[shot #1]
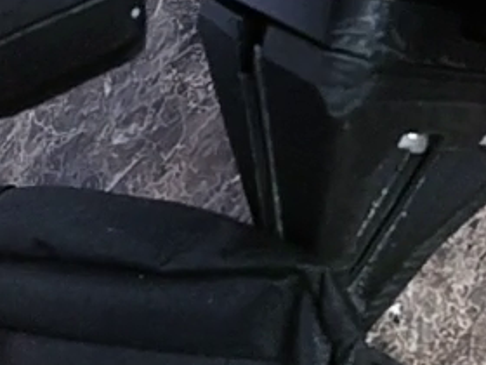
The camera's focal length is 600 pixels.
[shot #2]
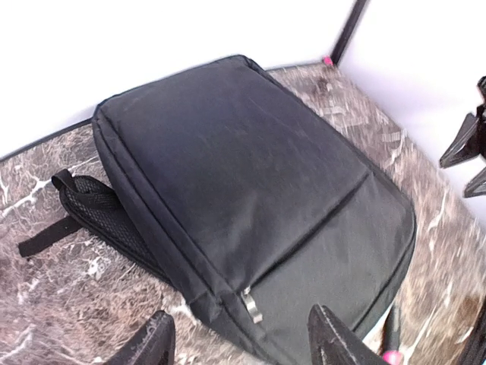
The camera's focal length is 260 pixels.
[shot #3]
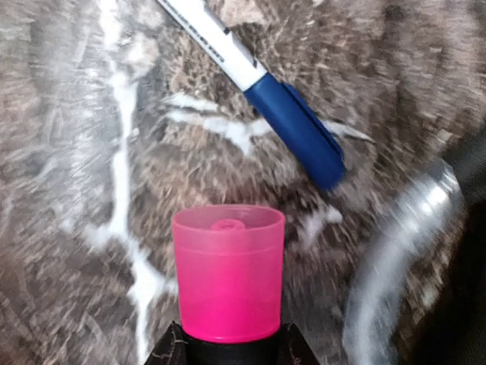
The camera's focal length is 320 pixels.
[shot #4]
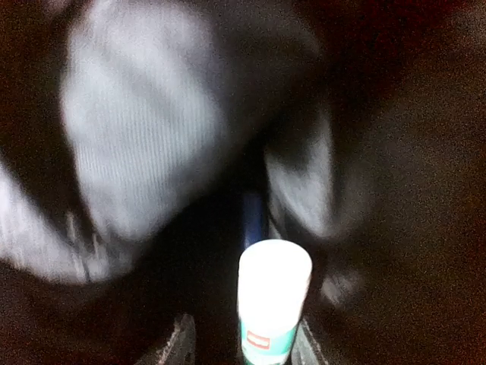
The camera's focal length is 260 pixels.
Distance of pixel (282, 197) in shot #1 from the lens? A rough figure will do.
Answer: about 11 cm
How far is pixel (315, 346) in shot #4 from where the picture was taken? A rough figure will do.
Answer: about 6 cm
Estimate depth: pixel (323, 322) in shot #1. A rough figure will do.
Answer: about 11 cm
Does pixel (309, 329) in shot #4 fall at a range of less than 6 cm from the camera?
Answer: no
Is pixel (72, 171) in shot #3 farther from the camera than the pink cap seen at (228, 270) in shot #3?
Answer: yes
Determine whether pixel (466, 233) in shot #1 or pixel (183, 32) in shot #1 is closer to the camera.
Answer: pixel (466, 233) in shot #1
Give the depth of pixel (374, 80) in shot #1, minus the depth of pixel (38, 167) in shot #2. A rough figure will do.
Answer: -25 cm
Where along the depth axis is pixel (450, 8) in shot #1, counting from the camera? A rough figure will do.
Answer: about 8 cm
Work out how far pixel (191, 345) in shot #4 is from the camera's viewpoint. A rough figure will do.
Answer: about 8 cm
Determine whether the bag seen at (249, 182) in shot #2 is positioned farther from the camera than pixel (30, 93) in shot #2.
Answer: no
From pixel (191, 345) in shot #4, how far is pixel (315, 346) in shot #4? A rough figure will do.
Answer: about 4 cm
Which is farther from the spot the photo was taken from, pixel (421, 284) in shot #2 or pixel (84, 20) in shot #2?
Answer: pixel (421, 284) in shot #2
